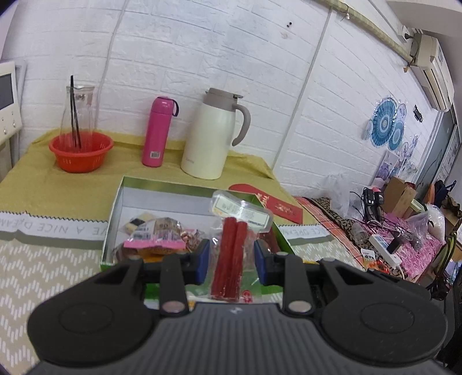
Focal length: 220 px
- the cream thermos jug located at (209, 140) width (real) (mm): 141
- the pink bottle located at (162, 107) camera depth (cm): 51.4
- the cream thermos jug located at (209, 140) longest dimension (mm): 259
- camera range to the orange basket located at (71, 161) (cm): 38.5
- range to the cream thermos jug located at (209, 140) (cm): 57.5
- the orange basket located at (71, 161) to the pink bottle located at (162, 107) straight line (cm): 27.4
